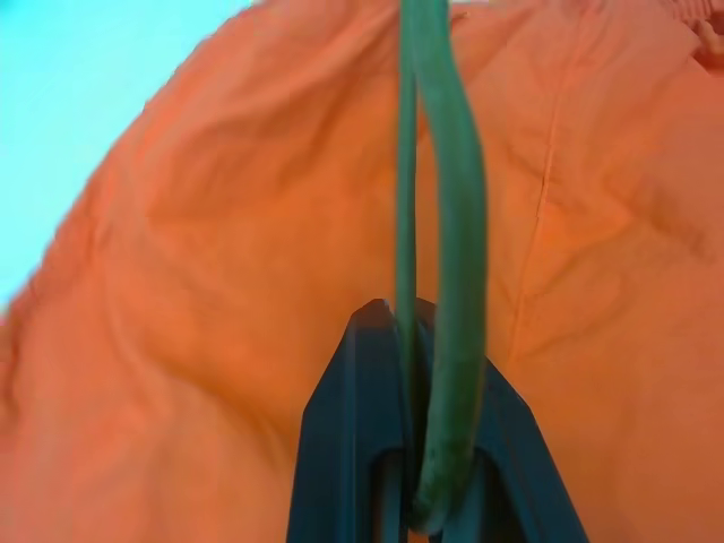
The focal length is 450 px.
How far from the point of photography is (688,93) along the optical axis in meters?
0.157

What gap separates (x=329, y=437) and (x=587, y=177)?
13.4cm

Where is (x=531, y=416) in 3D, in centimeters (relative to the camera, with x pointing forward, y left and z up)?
(6.4, -2.4, -2.1)

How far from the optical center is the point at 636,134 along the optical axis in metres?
0.154

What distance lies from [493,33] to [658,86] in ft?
0.207

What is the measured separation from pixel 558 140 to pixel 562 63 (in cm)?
3.3

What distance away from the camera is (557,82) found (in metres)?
0.159

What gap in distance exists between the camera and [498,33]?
172 mm

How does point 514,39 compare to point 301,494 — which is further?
point 514,39

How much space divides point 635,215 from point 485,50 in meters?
0.083

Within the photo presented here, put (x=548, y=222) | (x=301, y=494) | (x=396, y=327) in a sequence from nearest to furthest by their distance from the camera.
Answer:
(x=301, y=494) → (x=396, y=327) → (x=548, y=222)

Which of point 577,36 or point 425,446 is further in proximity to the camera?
point 577,36

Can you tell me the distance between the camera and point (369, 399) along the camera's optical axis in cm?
6.3

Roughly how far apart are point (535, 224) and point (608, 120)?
48mm

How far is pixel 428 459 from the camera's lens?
0.208 feet

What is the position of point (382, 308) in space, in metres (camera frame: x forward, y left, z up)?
(0.082, -0.004, -0.006)

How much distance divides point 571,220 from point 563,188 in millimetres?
11

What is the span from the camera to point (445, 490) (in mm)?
62

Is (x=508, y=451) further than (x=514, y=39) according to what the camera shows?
No

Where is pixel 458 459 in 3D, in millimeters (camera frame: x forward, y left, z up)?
(62, -13, -26)

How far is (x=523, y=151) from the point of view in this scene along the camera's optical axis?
0.156 m

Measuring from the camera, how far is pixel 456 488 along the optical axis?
62mm

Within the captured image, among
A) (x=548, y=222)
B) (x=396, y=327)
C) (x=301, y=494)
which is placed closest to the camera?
(x=301, y=494)
